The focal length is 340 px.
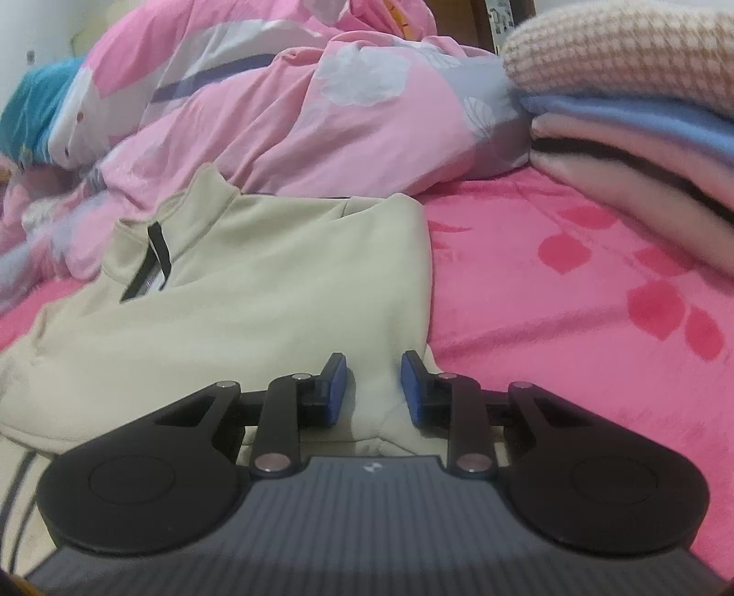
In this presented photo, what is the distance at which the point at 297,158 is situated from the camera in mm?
336

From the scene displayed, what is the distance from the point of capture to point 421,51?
371mm

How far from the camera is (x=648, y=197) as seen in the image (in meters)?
0.200

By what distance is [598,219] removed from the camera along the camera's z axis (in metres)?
0.243

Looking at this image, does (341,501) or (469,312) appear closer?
(341,501)

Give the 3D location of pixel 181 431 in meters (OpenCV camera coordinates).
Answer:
(-0.042, 0.032, 0.062)

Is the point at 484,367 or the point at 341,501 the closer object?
the point at 341,501

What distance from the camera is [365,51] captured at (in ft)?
1.161

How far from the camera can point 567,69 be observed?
0.713 feet

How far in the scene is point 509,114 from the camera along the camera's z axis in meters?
0.330

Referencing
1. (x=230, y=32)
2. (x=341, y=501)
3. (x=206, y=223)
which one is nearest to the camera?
(x=341, y=501)

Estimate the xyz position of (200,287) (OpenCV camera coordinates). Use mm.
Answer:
(-135, 3, 243)

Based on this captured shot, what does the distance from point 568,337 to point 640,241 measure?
133mm

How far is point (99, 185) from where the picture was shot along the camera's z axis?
1.587 feet

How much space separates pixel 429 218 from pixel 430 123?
11.5cm

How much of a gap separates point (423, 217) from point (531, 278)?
94 millimetres

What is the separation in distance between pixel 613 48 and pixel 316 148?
0.292 m

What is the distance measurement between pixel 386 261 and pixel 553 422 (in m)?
0.155

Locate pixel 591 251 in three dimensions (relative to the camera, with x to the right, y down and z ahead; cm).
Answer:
(15.8, -2.4, 21.3)

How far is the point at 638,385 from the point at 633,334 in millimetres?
35

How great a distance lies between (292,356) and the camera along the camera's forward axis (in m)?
0.157

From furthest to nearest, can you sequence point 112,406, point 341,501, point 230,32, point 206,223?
point 230,32 → point 206,223 → point 112,406 → point 341,501

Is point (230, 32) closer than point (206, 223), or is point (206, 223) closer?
point (206, 223)
